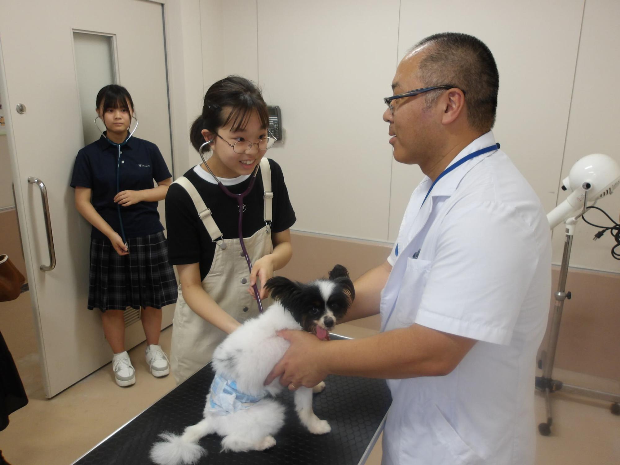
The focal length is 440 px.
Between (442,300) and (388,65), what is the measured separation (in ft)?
7.49

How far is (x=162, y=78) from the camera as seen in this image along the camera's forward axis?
2.96 m

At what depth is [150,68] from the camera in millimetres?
2855

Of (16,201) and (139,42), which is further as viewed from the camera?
(139,42)

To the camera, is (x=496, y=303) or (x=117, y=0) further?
(x=117, y=0)

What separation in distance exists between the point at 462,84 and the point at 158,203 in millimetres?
2422

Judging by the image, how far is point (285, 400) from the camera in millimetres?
1202

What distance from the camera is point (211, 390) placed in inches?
44.3

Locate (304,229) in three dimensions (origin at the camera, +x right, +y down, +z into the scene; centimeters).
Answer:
(-4, -2, 334)

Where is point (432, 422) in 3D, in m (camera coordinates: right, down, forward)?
(0.29, 0.44, 1.02)

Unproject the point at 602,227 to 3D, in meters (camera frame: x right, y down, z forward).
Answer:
(1.65, -0.03, 2.47)

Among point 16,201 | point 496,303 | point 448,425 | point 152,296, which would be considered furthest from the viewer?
point 152,296

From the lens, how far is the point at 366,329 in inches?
128

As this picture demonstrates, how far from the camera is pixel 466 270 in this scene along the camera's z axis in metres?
0.82

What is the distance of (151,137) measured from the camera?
2.91 m

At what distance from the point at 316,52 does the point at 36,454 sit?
2.81 m

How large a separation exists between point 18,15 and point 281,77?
1581 mm

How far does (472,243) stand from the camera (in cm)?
82

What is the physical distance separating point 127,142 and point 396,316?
2.02 m

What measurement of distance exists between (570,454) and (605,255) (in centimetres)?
111

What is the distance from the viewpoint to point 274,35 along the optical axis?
308 cm

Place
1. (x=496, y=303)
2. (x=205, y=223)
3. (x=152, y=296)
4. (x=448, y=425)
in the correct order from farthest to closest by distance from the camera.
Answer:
1. (x=152, y=296)
2. (x=205, y=223)
3. (x=448, y=425)
4. (x=496, y=303)

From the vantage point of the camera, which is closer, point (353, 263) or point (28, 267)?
point (28, 267)
